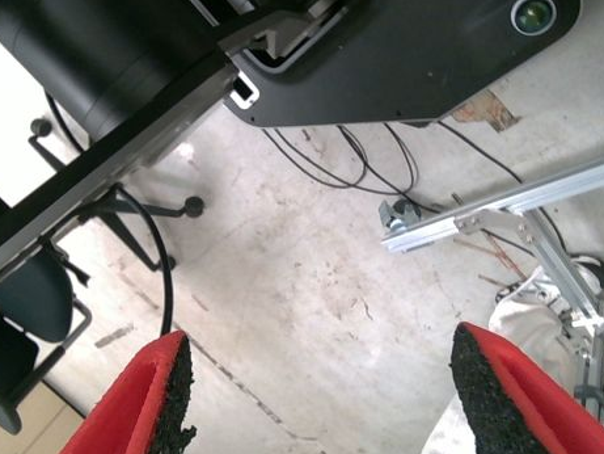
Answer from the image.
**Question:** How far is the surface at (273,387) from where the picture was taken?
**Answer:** Approximately 2.27 meters.

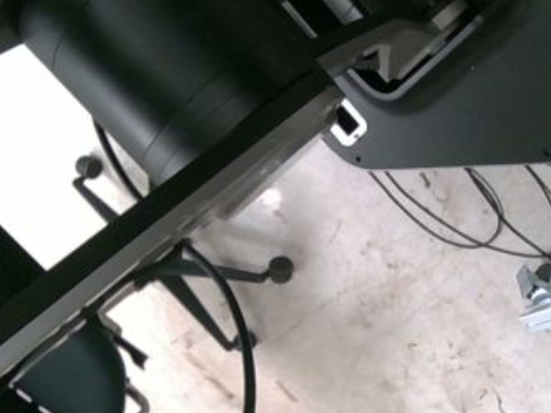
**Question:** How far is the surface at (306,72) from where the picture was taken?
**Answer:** Approximately 0.38 meters.

